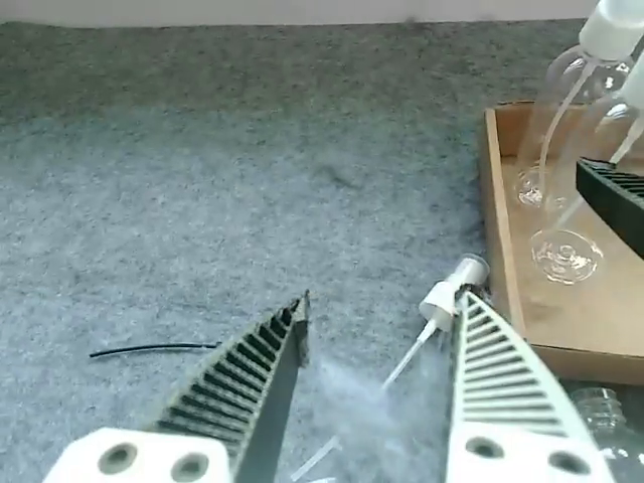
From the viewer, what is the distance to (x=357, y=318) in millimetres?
255

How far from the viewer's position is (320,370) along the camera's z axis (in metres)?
0.24

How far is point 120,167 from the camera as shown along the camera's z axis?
34.8 cm

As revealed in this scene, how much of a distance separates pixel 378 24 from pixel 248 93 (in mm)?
138

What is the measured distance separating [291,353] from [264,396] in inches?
0.91

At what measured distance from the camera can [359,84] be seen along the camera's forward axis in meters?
0.37

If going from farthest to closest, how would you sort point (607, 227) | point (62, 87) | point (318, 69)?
1. point (62, 87)
2. point (318, 69)
3. point (607, 227)

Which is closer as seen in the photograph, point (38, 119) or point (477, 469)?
point (477, 469)

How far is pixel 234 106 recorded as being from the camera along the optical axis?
37.1 centimetres

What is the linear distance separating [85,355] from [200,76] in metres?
0.25

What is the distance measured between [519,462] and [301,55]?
0.39 meters

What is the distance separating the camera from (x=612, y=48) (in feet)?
0.63

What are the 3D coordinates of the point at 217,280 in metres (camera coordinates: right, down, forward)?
(-0.064, 0.025, 0.281)

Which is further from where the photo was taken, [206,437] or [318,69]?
[318,69]

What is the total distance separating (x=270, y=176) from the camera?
324 mm

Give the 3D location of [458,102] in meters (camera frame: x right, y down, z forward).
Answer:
(0.103, -0.104, 0.343)

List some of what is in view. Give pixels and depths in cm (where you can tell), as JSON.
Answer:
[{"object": "thin black wire", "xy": [151, 347]}, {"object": "box wall", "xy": [500, 231], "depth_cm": 22.7}]

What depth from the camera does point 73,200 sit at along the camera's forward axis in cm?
33.4
